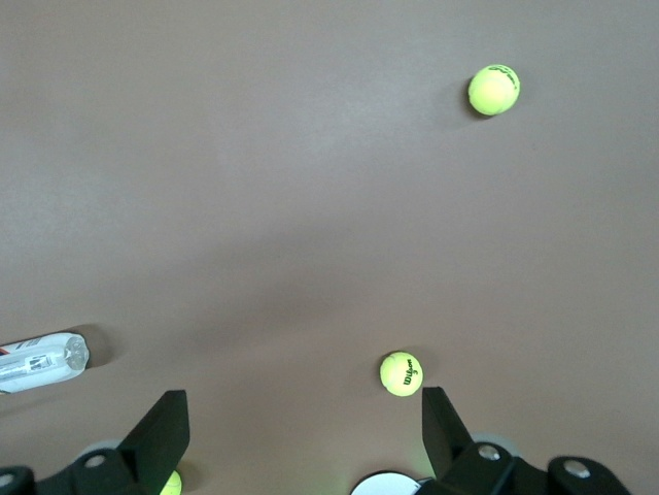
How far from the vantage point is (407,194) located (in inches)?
24.53

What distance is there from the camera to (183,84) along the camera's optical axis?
580 mm

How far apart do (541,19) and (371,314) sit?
510 millimetres

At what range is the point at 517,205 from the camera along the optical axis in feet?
2.07

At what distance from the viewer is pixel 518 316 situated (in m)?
0.67

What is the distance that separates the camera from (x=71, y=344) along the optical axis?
2.001 ft

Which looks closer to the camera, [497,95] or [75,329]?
[497,95]

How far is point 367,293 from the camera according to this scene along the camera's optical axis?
0.66 metres

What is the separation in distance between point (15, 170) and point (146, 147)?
20.4cm

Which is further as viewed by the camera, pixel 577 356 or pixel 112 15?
pixel 577 356

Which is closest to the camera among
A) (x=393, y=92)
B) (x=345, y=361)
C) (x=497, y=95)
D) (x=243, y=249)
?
(x=497, y=95)

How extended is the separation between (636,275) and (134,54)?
864 mm

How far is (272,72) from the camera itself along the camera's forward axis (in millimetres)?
580

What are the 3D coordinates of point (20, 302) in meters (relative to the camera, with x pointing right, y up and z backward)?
(-0.511, -0.088, -0.647)

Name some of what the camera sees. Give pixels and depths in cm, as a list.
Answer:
- can (41, 361): 58.1 cm

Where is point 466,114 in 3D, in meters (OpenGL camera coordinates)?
(0.204, 0.202, -0.599)

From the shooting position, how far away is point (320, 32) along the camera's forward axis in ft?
1.87

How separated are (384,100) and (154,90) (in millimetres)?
339
